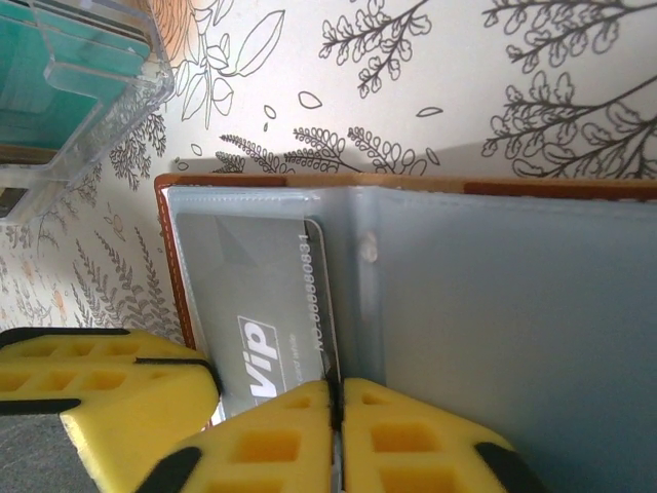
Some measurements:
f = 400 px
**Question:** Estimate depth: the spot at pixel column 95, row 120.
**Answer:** ~14.3 centimeters

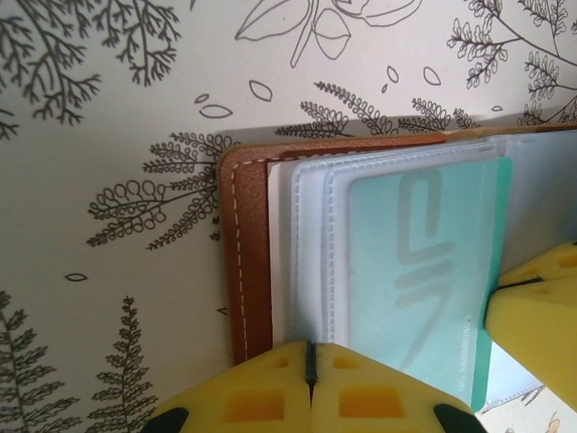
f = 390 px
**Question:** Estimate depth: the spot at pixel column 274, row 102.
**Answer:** ~8.1 centimeters

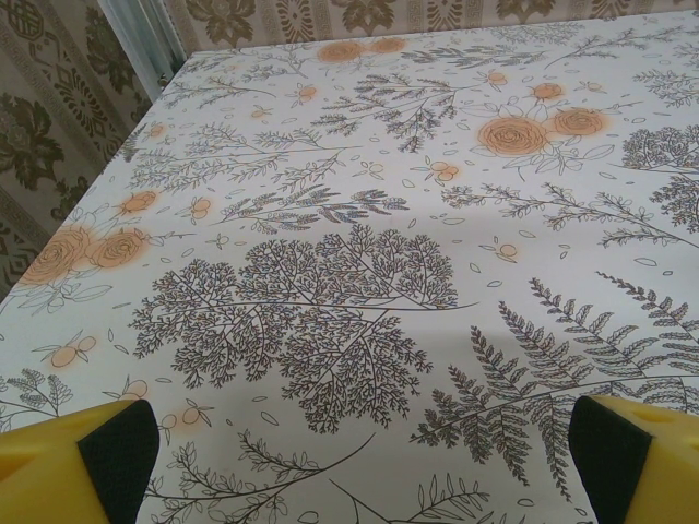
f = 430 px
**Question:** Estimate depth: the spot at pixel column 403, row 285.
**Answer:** ~19.9 centimeters

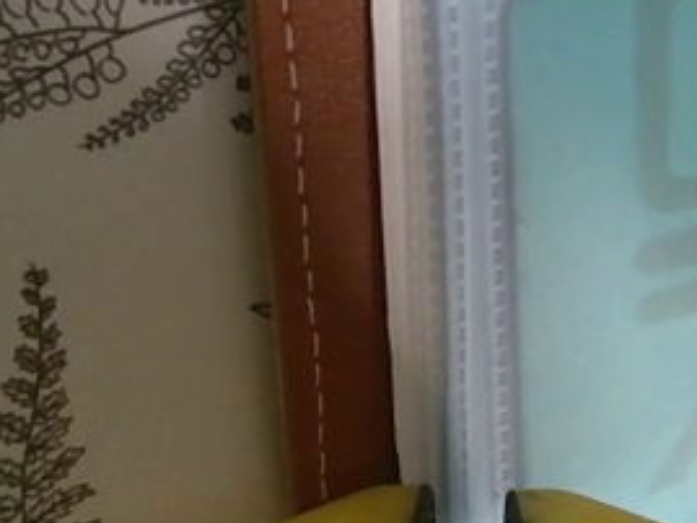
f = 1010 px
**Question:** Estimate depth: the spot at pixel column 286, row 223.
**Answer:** ~8.5 centimeters

